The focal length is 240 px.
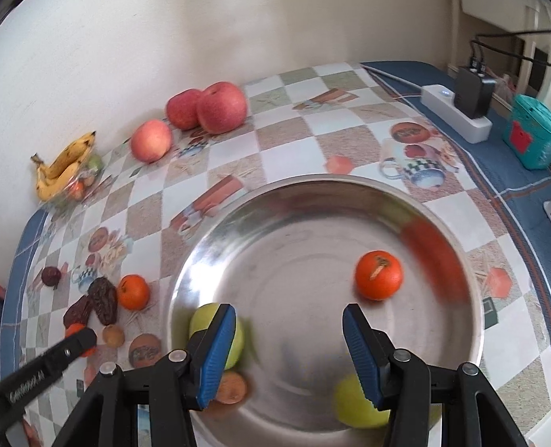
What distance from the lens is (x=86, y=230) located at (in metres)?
0.31

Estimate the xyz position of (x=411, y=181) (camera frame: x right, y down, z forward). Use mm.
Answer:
(135, -45, 215)

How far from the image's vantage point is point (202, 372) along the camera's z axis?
67mm

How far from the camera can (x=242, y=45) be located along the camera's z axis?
367 millimetres

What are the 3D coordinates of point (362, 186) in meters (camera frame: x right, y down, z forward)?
(0.071, -0.031, 0.190)

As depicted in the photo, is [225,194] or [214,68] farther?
[214,68]

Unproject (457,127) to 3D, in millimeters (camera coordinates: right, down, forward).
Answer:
(243, -138, 244)

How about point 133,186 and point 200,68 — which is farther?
point 200,68

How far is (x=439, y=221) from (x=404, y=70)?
0.40 m

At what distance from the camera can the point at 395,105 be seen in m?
0.29

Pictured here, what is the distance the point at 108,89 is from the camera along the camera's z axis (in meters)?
0.36

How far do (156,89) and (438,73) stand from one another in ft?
1.90

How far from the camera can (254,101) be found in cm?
38.1

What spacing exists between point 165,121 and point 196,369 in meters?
0.50

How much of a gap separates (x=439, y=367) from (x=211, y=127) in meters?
0.36

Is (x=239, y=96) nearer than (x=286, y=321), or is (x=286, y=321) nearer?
(x=286, y=321)

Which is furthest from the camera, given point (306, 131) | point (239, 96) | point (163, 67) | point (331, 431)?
point (163, 67)

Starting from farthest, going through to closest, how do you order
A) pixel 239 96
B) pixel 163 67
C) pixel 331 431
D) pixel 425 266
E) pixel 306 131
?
pixel 163 67 > pixel 239 96 > pixel 306 131 > pixel 425 266 > pixel 331 431

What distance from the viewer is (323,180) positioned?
0.20 m

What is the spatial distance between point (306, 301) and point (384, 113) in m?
0.26

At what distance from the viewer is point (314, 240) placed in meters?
0.21

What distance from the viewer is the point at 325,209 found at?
0.21 metres

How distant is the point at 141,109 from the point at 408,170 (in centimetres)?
50.4
